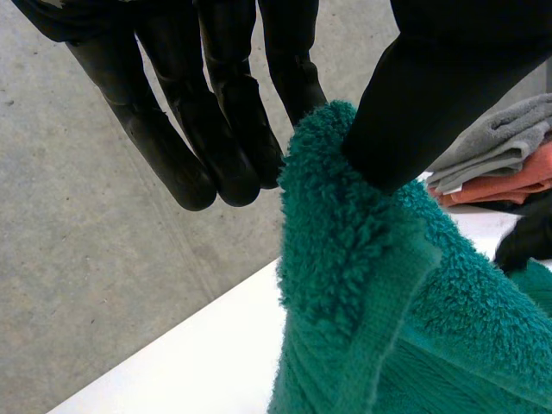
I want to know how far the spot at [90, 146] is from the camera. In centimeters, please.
59.5

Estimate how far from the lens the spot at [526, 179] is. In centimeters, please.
52.3

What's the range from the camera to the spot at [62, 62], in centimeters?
56.5

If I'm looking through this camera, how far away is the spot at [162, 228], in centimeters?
66.7

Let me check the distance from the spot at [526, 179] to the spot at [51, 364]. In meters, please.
0.852

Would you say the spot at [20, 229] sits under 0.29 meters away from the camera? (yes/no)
No

